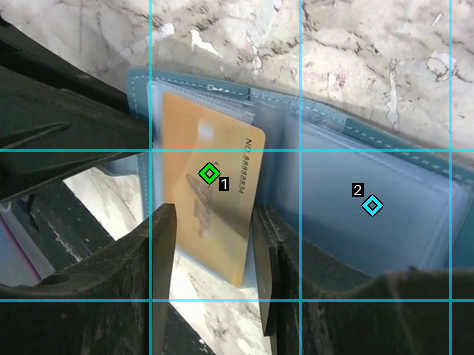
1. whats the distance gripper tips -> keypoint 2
6.2 centimetres
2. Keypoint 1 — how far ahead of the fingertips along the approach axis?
1.5 centimetres
